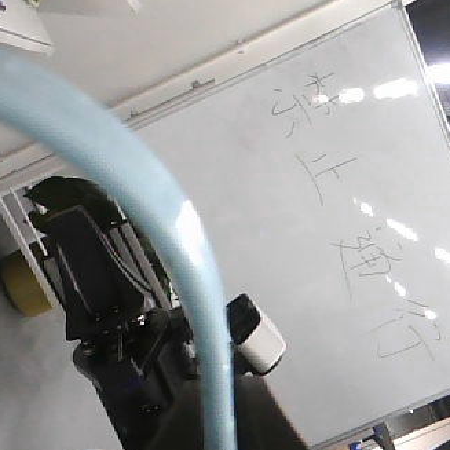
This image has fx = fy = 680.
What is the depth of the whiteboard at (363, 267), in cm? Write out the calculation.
Physical span: about 112.2 cm
Edge pixels: (267, 63), (426, 401)
Apparent span = sqrt((426 - 267)^2 + (401 - 63)^2) = 374 px
Distance from the camera = focal length * physical span / apparent span = 680 * 112.2 / 374 = 204.0 cm
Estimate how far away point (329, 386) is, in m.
2.095
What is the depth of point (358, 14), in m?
2.177
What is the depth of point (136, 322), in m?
0.406
